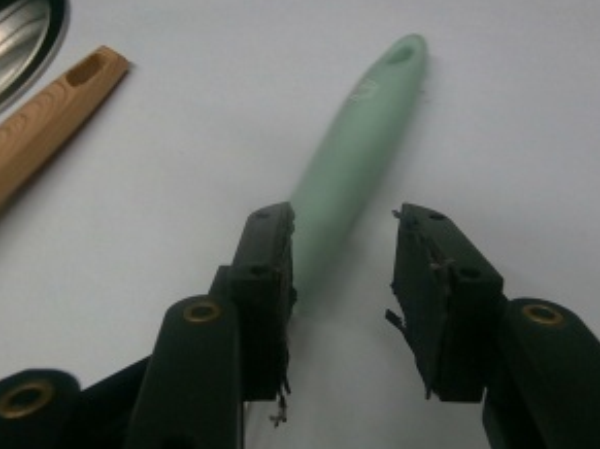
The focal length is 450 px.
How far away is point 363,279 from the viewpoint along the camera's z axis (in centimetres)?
15.5

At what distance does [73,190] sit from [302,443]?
5.31 inches

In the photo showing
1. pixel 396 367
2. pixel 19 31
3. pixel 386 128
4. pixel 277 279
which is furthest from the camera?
pixel 19 31

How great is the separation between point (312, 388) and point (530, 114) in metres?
0.134

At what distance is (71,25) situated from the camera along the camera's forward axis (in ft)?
0.768

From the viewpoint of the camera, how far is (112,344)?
0.510 feet

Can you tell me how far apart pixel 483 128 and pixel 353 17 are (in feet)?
0.276

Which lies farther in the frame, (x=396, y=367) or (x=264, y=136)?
(x=264, y=136)

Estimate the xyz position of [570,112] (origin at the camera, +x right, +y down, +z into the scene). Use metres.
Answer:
(0.106, -0.044, 0.174)

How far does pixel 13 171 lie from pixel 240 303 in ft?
0.483

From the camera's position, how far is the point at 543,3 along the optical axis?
0.658 ft

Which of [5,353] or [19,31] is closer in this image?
[5,353]

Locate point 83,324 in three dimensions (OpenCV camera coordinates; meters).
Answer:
(-0.077, 0.036, 0.160)

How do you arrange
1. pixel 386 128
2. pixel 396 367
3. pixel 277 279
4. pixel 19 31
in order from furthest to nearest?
pixel 19 31 > pixel 386 128 > pixel 396 367 > pixel 277 279

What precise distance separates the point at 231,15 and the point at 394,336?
173mm

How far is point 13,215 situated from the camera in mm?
185

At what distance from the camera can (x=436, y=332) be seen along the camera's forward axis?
3.02 inches

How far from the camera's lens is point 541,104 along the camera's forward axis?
177 mm

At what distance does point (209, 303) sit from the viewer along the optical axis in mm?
74

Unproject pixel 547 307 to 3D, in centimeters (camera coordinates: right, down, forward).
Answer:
(4.0, 1.3, 7.2)

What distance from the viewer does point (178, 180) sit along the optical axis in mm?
183

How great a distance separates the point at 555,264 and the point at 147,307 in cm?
14.1

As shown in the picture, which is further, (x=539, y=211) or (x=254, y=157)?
(x=254, y=157)
